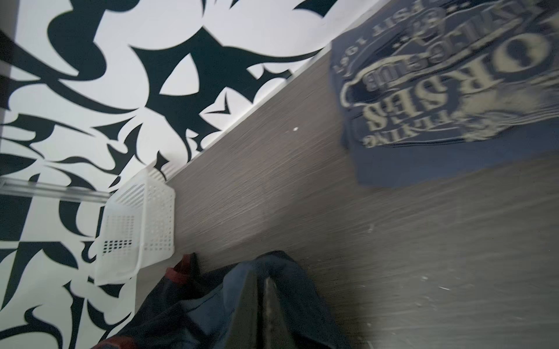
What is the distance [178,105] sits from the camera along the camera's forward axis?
1.508ft

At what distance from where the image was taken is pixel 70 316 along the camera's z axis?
56.7cm

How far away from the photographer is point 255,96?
1.543 feet

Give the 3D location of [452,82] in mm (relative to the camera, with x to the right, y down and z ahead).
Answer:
(207, -99, 221)

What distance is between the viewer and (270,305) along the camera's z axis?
0.075 m

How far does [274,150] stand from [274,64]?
16.7cm

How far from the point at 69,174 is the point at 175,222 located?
0.361 meters

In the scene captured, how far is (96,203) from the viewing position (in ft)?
2.306

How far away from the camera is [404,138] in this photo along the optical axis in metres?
0.240

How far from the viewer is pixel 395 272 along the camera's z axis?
244mm

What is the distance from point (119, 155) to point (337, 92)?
612mm

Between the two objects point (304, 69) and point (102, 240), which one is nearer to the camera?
point (304, 69)

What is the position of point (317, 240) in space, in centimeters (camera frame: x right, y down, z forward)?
(7.7, 9.8, 31.4)

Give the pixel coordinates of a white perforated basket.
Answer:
(142, 223)

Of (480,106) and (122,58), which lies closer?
(480,106)

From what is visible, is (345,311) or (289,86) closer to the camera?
(345,311)

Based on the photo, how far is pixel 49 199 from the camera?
615mm

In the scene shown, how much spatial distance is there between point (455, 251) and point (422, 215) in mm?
45
